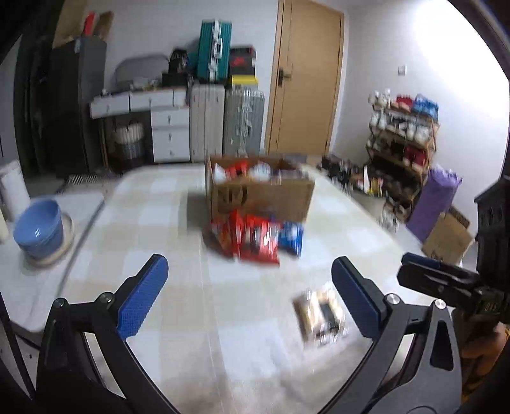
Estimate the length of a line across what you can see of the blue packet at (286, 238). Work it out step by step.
Physical size ≈ 5.0 cm
Edge pixels: (278, 238), (302, 239)
Size in pixels = sqrt((302 - 278)^2 + (239 - 238)^2) = 24 px
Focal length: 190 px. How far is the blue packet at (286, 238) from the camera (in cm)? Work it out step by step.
Distance from the camera = focal length * physical size / size in pixels = 190 * 5.0 / 24 = 39.6 cm
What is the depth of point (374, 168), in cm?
208.5
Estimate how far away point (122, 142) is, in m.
1.720
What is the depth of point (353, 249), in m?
0.383
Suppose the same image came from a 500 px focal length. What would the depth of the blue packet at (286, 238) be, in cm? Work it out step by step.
Distance from the camera = focal length * physical size / size in pixels = 500 * 5.0 / 24 = 104.2 cm
